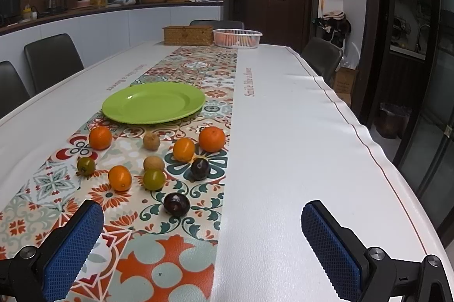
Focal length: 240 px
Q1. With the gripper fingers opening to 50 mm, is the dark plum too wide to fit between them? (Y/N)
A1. N

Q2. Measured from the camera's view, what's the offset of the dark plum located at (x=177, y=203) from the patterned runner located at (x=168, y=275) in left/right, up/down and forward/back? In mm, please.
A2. right 4 mm, up 55 mm, forward 58 mm

